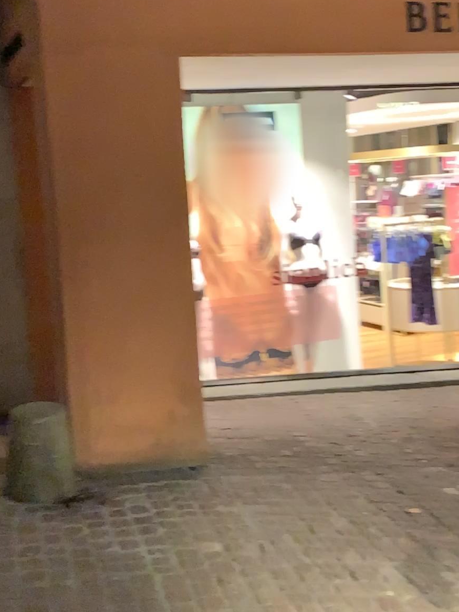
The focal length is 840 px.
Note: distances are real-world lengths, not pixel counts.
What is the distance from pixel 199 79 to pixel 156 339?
4.86ft

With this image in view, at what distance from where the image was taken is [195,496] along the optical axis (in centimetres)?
409

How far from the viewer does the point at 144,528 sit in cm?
371

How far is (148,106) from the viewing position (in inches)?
168

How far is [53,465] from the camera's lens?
13.1ft

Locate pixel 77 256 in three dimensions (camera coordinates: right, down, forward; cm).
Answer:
(-77, -25, 423)

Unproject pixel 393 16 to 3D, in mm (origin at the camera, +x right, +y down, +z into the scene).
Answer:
(950, -1681, 4758)

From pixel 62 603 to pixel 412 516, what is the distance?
1.69 metres

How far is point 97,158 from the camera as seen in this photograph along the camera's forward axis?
4.20 metres

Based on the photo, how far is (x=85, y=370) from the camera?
4306mm

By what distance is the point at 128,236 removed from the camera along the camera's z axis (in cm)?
432

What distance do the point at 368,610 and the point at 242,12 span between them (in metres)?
3.03

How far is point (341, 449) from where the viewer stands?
16.0ft

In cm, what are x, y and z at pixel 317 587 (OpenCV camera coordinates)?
(33, 105, 323)

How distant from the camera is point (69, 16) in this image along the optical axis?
4.07 m
